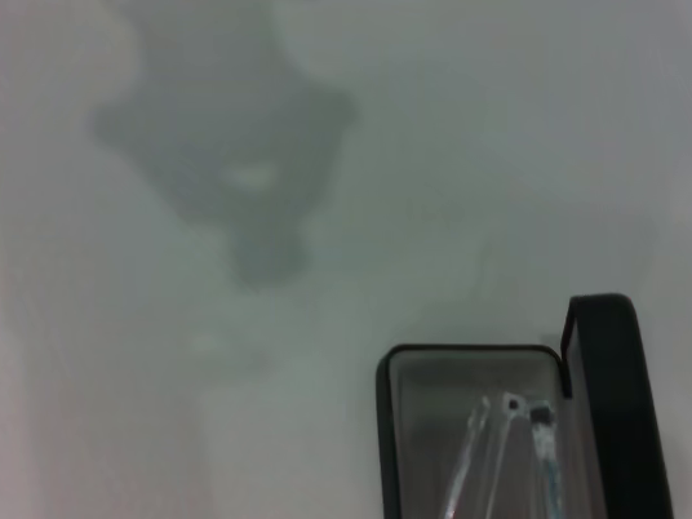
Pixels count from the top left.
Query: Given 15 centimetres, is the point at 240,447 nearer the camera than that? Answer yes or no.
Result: No.
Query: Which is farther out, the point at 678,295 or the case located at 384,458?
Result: The point at 678,295, I'd say.
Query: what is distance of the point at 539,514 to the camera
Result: Its depth is about 25.7 centimetres.
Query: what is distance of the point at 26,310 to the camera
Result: That's 26.7 centimetres.
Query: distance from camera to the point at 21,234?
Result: It's about 27.8 centimetres away.
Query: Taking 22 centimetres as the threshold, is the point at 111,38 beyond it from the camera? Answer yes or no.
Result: Yes.
